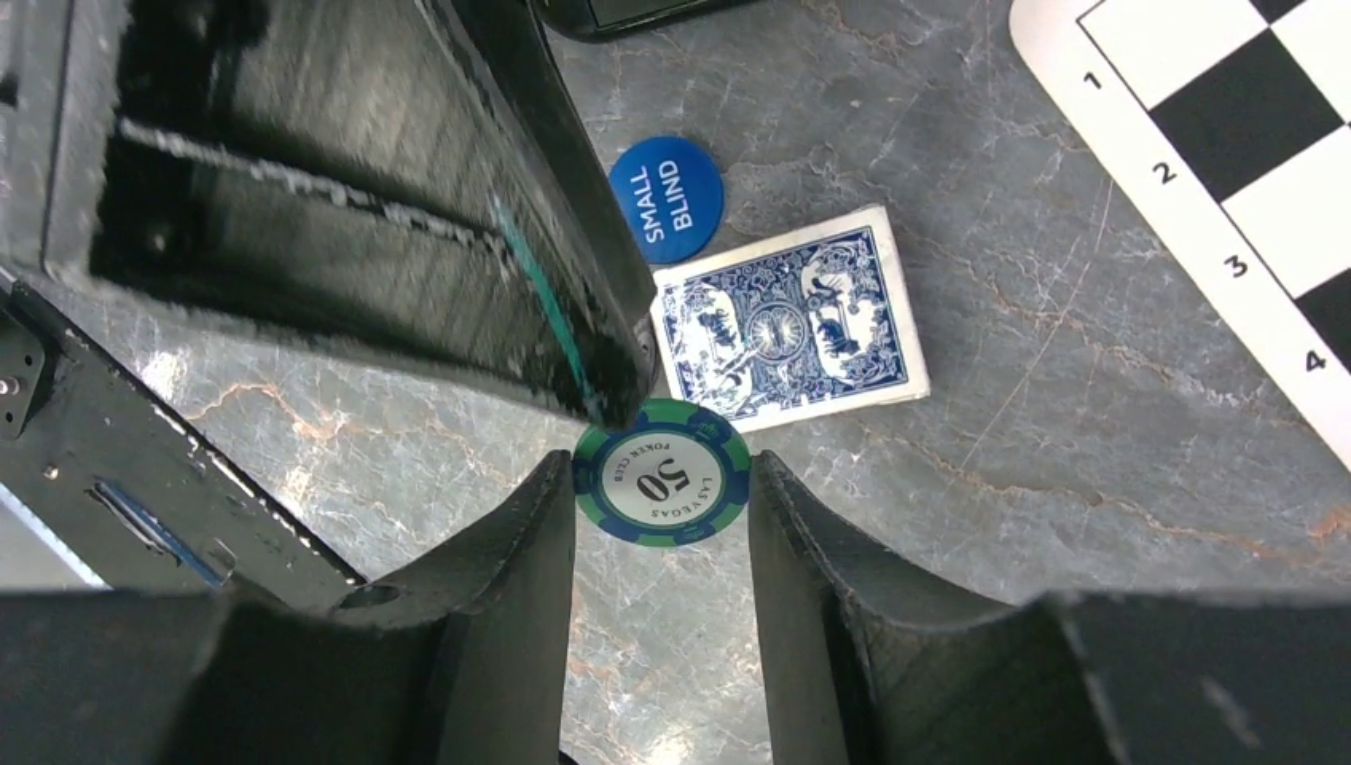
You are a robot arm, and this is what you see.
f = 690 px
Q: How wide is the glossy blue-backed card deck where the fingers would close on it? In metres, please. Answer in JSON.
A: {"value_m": 0.088}
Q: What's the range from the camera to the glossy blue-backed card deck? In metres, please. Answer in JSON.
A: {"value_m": 0.244}
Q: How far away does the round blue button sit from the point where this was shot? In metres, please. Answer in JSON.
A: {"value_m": 0.266}
